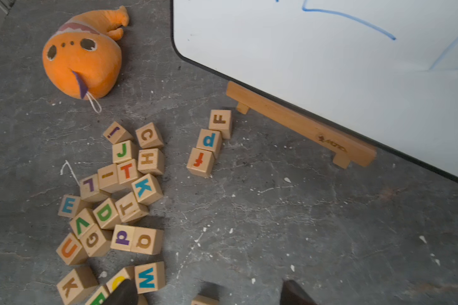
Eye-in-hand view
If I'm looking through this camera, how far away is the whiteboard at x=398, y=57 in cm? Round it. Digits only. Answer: 19
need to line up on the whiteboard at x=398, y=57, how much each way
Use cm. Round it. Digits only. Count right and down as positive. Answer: [17, -9]
